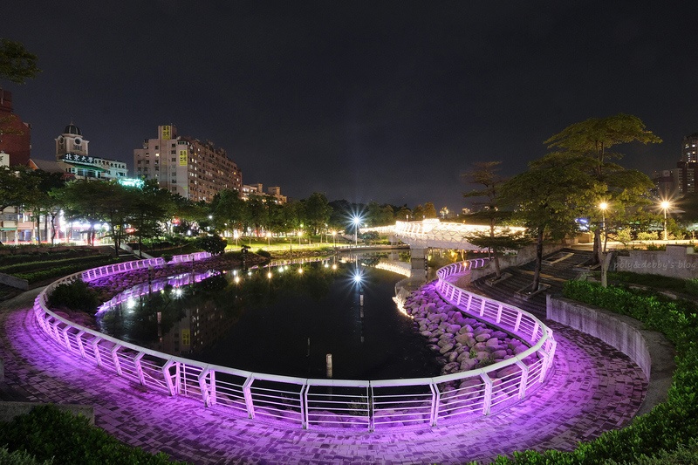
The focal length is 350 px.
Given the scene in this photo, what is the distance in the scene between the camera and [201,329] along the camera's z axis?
72.4ft

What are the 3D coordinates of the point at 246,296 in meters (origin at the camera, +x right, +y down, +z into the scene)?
(-9.34, 5.80, 32.09)

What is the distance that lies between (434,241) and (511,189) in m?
14.4

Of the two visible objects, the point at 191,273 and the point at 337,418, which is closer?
the point at 337,418

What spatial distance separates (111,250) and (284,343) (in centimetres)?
4533

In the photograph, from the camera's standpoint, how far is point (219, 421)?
8.31 metres

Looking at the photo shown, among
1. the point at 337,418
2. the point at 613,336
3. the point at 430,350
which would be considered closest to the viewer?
the point at 337,418

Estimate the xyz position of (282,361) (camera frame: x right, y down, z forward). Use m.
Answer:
(-3.19, 6.17, 16.83)

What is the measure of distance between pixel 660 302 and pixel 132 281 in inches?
1595

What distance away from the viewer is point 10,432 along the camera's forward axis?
19.2 ft

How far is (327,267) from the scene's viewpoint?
5400cm

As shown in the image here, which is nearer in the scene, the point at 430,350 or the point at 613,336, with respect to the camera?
the point at 613,336

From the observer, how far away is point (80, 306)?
23969 mm

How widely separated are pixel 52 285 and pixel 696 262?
37299 millimetres

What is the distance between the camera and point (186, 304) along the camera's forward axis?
28750 mm

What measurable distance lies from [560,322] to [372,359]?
30.9 ft

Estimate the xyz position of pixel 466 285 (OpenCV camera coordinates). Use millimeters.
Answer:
(9387, 4257, 28188)

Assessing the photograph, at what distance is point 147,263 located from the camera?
43969 mm

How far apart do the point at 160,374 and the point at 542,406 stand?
500 inches

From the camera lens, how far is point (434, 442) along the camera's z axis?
756cm

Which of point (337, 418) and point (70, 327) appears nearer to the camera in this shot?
point (337, 418)

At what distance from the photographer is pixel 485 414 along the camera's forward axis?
874 cm

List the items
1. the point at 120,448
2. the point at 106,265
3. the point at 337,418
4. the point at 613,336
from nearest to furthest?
1. the point at 120,448
2. the point at 337,418
3. the point at 613,336
4. the point at 106,265
